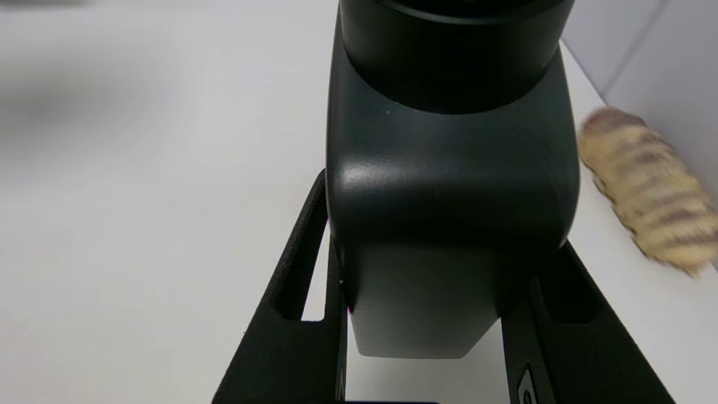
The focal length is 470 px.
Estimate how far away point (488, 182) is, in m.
0.071
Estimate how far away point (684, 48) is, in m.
0.413
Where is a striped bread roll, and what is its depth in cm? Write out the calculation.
Pixel: (655, 193)
Edge pixels: (593, 112), (707, 265)
Span in the image = √((707 - 593)² + (265 - 112)²) = 191 px
Real span ≈ 16.2 cm
Distance from the camera = focal length · real span / span in the image = 470 · 16.2 / 191 = 39.9 cm
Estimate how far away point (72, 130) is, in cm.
36.7
